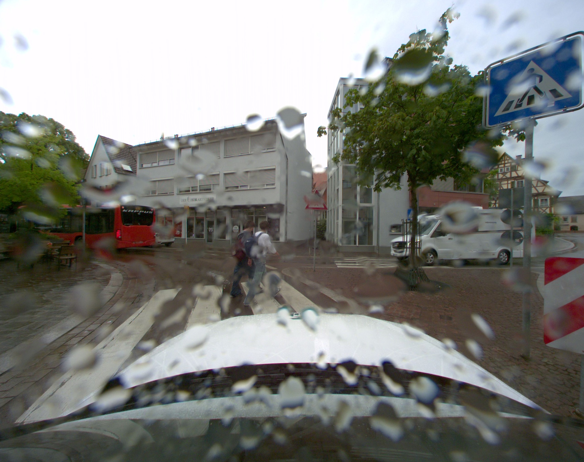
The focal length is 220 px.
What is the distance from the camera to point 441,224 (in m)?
12.6

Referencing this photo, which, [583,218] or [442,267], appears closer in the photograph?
[442,267]

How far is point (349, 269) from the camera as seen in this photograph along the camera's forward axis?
8466 millimetres

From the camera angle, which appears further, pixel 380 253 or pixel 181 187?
pixel 181 187

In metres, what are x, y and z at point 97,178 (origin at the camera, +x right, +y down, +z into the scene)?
(-23.00, -5.82, 25.28)

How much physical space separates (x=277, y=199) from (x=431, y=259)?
10.2 meters

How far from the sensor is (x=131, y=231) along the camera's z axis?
1337 cm

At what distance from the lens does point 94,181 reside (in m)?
25.7

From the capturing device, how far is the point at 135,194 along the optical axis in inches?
838

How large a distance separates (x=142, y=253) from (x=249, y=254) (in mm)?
12816

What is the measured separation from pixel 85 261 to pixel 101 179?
20682 mm

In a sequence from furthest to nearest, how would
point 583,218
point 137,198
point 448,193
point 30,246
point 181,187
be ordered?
point 583,218 → point 137,198 → point 181,187 → point 448,193 → point 30,246

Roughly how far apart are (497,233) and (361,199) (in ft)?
32.7

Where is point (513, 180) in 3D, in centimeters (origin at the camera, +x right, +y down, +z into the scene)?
(3256, -721, 3268)

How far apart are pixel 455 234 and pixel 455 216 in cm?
81

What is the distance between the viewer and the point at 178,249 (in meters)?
16.2

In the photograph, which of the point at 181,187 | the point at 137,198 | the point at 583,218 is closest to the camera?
the point at 181,187

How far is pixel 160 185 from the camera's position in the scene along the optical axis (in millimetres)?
20284

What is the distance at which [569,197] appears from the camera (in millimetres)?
76358

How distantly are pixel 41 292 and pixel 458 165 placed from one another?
35.6 ft

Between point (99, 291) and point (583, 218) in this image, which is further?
point (583, 218)

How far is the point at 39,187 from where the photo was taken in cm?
974

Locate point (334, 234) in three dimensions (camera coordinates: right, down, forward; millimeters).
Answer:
(3035, 404, 17470)
